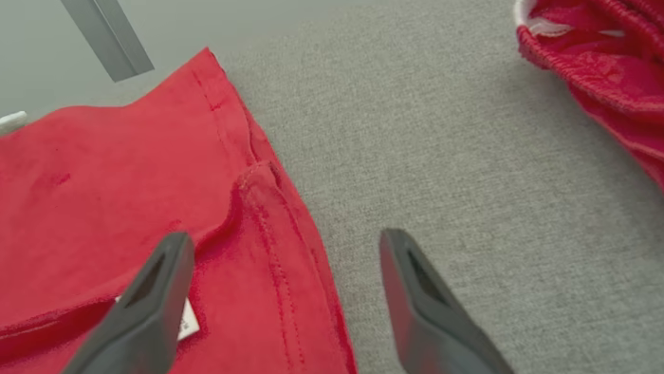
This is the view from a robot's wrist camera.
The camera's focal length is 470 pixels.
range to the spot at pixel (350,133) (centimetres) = 24.3
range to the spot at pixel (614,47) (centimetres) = 21.5
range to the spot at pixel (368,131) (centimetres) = 24.1
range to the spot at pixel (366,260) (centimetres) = 18.4
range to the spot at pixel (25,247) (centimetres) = 21.8
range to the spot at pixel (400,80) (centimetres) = 26.8
